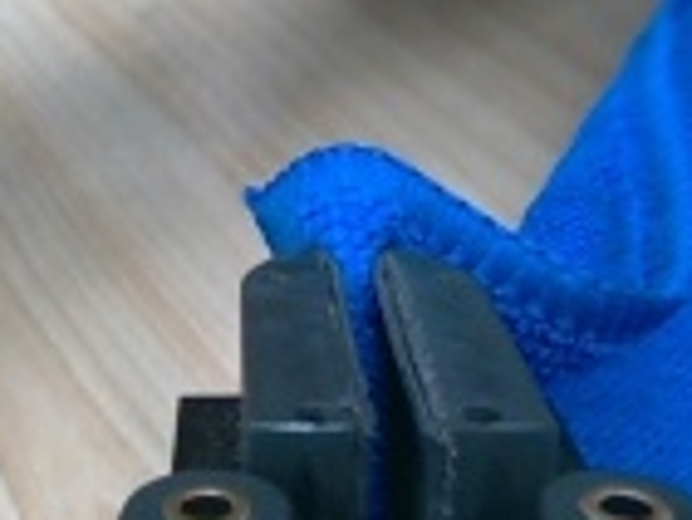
Query: What distance separates the surface at (51, 370) from the camera (centimeters)? Reply in plain English.
Result: The depth of the surface at (51, 370) is 19.4 centimeters.
Query: Where along the depth axis is the surface at (655, 223), counting from the camera (centimeters)? Reply in plain English.
Result: In camera coordinates, the surface at (655, 223) has a depth of 19.2 centimeters.
Query: Could you check if the surface at (208, 252) is closer to the camera than 9.8 centimeters? True or false?
Result: false
Query: I need to know: is the surface at (238, 213) nearer the camera than the surface at (620, 443) is? True or false?
Result: false
Query: Which of these is closer to the viewer: the surface at (507, 409) or the surface at (134, 247)? Reply in plain English.
Result: Of the surface at (507, 409) and the surface at (134, 247), the shallower in depth is the surface at (507, 409).
Query: how far between the surface at (655, 223) and the surface at (51, 370)
In centimeters, please. Reply in plain English.
Result: From the surface at (655, 223) to the surface at (51, 370) it is 11.2 centimeters.
